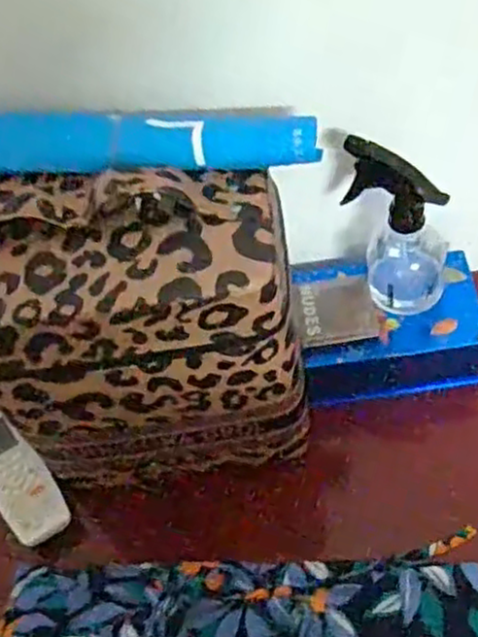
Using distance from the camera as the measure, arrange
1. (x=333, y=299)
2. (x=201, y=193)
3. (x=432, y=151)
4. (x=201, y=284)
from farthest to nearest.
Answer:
(x=432, y=151), (x=333, y=299), (x=201, y=193), (x=201, y=284)

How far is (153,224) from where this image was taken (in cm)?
51.8

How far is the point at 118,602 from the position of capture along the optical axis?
54.2 centimetres

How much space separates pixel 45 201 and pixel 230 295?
0.150 meters

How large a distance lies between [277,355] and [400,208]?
16.7cm

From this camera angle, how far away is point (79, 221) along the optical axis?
0.526 meters

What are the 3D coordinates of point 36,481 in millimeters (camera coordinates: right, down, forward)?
(-179, 147, 648)

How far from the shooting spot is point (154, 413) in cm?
57.4

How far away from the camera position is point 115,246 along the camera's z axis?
508mm

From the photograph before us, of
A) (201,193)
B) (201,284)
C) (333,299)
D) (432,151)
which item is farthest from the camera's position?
(432,151)

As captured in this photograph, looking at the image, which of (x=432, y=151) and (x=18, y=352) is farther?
(x=432, y=151)

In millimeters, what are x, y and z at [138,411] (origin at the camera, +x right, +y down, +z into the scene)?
(-78, 75, 572)

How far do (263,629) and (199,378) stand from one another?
20.2cm

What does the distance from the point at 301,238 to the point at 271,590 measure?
33.0 cm

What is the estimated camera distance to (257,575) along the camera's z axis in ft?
1.841

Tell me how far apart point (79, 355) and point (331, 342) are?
0.749ft

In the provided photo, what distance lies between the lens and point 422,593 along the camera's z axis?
0.523 metres

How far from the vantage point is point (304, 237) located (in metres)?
0.696

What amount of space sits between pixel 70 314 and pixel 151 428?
0.148m

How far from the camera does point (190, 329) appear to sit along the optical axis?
0.492 meters

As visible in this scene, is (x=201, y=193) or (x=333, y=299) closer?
(x=201, y=193)

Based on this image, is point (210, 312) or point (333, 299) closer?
point (210, 312)

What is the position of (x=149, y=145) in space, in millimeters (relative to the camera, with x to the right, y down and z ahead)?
(-64, -125, 565)
